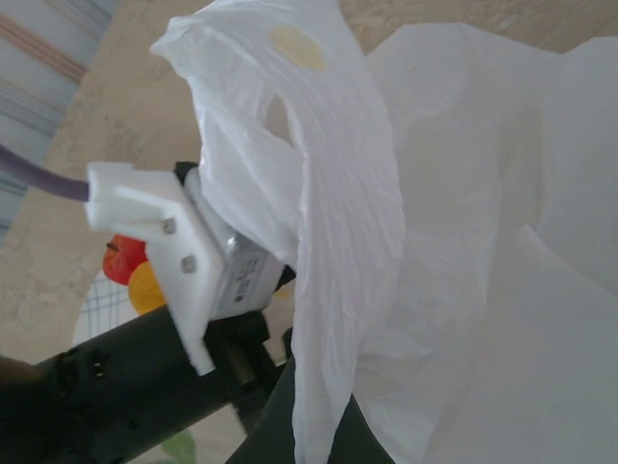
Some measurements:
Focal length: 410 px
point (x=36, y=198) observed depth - 63.1 centimeters
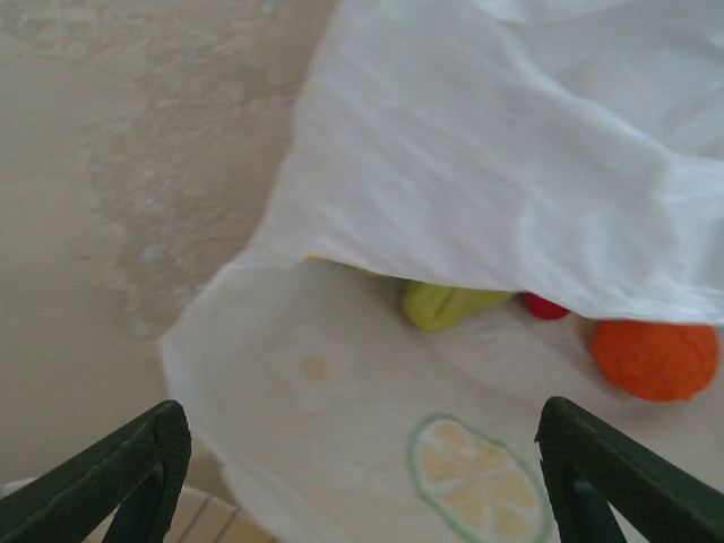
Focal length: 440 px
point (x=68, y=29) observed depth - 26.7 centimeters
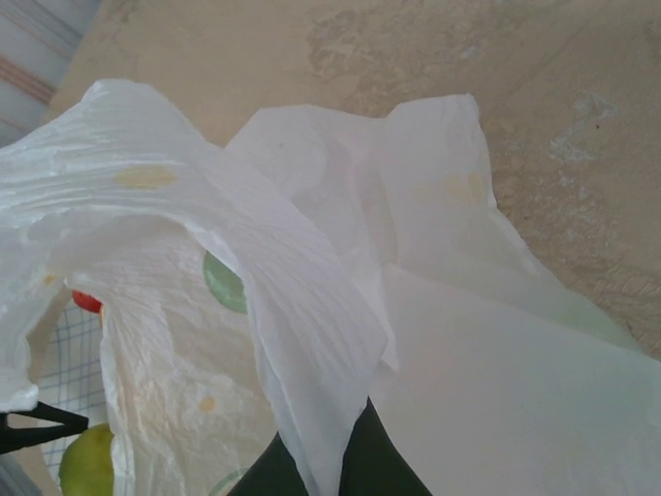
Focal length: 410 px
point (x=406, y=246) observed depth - 31.3 centimeters
